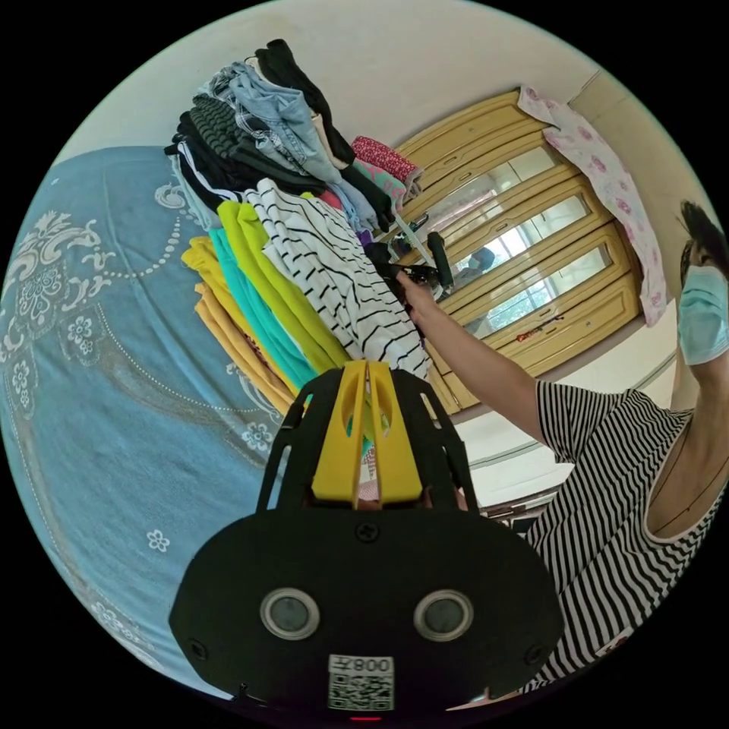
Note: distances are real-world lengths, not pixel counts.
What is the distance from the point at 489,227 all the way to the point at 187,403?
1444mm

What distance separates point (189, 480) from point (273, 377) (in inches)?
7.14

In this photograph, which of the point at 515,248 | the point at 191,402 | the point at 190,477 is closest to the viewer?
the point at 190,477

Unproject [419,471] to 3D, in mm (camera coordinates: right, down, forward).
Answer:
(18, 34, 68)

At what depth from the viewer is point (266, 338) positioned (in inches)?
10.50

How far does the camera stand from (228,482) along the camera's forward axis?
20.9cm

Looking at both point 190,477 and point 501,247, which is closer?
point 190,477

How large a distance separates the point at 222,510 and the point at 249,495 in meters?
0.04

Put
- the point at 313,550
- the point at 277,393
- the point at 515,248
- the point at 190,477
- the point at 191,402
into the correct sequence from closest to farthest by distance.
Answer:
the point at 313,550 < the point at 190,477 < the point at 191,402 < the point at 277,393 < the point at 515,248

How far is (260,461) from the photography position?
254 millimetres

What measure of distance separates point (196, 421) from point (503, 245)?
149.9cm

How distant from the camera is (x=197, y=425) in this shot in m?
0.21

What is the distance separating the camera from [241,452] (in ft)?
0.79

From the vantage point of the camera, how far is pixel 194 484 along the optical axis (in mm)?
176

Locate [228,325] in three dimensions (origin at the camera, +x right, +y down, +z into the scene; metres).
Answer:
(-0.200, -0.067, 0.269)

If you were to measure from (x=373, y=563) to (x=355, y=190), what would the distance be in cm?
105.9

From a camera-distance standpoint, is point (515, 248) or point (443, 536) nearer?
point (443, 536)

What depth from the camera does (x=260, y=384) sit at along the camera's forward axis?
28.9cm

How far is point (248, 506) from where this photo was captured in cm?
21.3

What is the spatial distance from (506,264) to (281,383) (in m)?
1.36

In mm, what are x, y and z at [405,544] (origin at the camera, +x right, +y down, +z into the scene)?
(10, 44, 44)

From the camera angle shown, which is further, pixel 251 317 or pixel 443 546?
pixel 251 317

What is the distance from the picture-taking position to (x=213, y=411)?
9.23 inches
